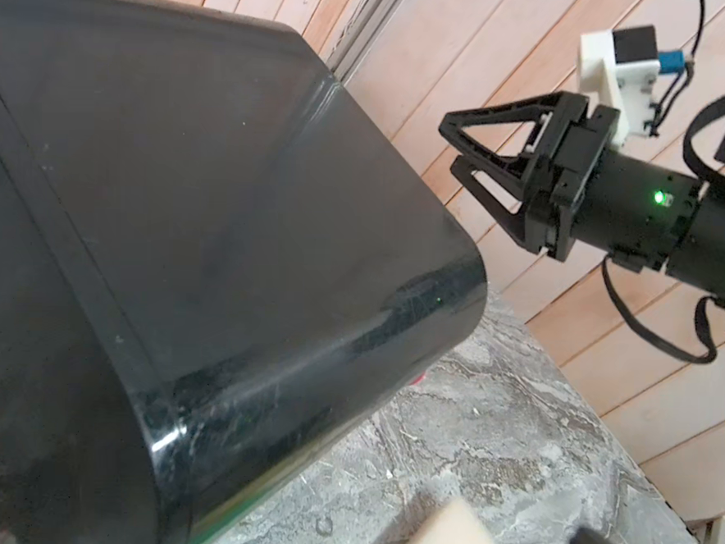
Prompt: Let me know the depth of pixel (612, 228). Answer in mm. Roughly is fine.
Response: 356

Prompt: Could you work out the distance between pixel (1, 216) and pixel (531, 7)? Answer in mm. Roughly is fine.
Response: 710

Prompt: What is the distance between the camera and pixel (1, 216)? Answer in mm. Roughly is fine.
Response: 125

Prompt: Pick the farther one: pixel (531, 7) or pixel (361, 382).
Response: pixel (531, 7)

Prompt: Report the depth value at pixel (389, 371). Answer in mm. Roughly is fine.
Response: 197

